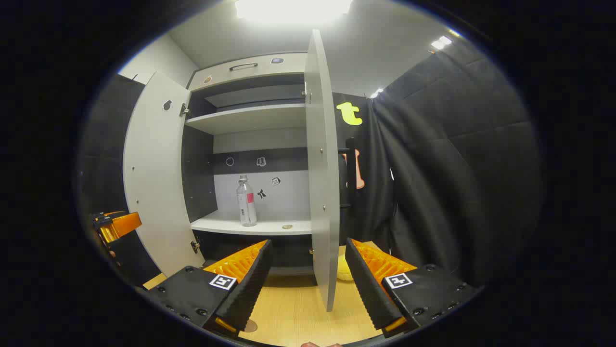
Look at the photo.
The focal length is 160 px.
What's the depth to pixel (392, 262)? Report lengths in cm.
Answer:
The depth is 8.5 cm.
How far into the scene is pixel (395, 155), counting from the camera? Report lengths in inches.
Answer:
The camera is 38.8 in from pixel (395, 155).
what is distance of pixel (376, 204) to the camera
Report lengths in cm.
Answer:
Approximately 105.6 cm.
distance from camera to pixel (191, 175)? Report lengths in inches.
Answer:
About 18.7 in.
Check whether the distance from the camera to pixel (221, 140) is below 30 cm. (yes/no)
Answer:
No.
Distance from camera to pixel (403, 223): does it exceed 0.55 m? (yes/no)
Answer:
Yes.
